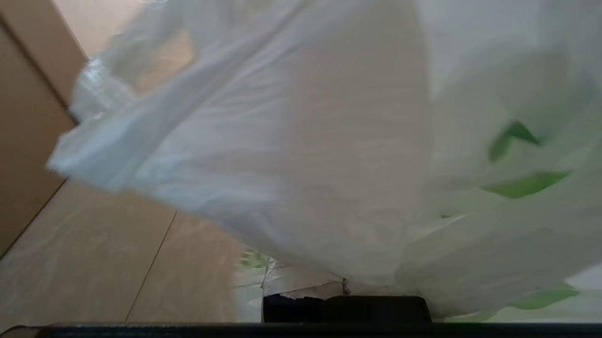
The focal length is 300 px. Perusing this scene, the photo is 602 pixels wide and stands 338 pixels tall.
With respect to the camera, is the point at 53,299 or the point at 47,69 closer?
the point at 53,299

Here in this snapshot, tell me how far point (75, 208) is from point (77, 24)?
78.7cm

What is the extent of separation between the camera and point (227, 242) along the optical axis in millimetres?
807

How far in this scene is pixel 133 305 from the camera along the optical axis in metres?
0.701

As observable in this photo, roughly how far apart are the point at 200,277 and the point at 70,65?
0.826 m

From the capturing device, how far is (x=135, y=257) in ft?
2.568

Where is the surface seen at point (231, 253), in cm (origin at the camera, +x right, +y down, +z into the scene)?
(-18.8, 22.0, 78.7)

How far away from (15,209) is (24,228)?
0.062 meters

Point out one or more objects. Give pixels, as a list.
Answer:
- bag [301, 155]

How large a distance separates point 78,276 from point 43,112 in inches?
19.20

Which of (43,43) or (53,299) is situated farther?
(43,43)

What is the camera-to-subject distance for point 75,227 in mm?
844

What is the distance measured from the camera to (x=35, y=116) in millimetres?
847

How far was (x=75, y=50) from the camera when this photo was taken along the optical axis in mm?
1009

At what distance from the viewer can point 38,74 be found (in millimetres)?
853

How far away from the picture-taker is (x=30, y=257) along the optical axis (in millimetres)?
786

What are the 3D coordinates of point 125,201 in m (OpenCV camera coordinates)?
(-0.530, 0.096, 0.900)
